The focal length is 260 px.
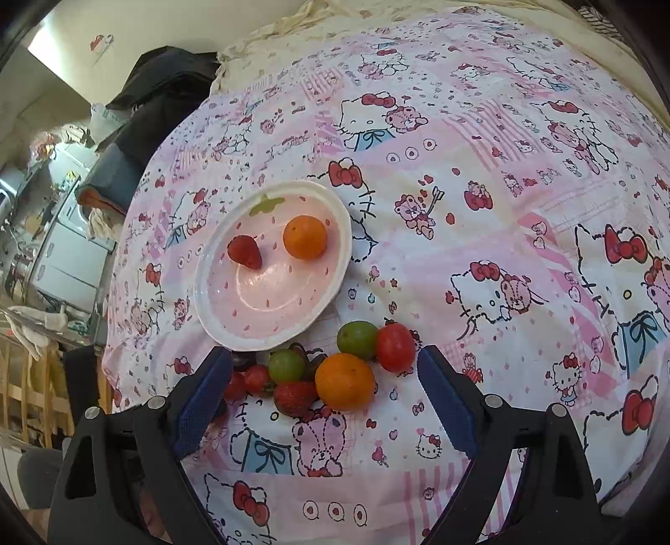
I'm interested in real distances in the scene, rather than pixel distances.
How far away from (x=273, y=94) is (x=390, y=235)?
0.460m

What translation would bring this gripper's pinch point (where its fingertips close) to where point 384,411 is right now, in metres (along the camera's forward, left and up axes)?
(0.035, -0.042, -0.059)

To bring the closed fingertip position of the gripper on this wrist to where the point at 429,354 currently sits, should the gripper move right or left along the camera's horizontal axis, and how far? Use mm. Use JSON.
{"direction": "right", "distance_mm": 42}

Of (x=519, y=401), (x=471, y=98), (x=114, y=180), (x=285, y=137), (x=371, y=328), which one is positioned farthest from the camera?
(x=114, y=180)

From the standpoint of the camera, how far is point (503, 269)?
6.28 inches

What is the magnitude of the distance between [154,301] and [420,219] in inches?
14.67

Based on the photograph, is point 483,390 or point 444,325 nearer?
point 483,390

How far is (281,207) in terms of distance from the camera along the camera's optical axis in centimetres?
30.4

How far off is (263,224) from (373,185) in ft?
0.477

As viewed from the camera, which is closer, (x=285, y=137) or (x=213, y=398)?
(x=213, y=398)

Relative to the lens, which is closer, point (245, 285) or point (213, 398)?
point (213, 398)

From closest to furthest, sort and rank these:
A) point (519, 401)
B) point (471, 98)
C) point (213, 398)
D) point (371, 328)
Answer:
point (213, 398), point (519, 401), point (371, 328), point (471, 98)

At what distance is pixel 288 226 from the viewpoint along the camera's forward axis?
0.248 metres

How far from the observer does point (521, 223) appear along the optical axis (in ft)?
0.552

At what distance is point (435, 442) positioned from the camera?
132 millimetres

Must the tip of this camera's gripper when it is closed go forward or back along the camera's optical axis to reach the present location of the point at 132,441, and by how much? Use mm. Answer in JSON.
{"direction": "back", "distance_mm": 78}

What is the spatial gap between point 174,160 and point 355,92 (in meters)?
0.408

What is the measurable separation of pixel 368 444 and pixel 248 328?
16.3cm

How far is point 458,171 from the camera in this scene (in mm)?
207

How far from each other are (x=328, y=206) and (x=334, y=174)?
45mm

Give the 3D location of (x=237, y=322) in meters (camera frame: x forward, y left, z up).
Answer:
(0.263, 0.093, -0.047)

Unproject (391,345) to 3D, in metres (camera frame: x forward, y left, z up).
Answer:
(0.171, -0.046, -0.046)

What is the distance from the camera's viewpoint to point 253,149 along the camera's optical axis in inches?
15.39

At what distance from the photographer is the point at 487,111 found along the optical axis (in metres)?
0.206

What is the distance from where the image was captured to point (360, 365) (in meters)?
0.171

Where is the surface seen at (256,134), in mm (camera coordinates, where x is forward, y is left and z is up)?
(411, 125, 264)

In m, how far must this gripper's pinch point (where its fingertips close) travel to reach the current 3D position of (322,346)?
0.093
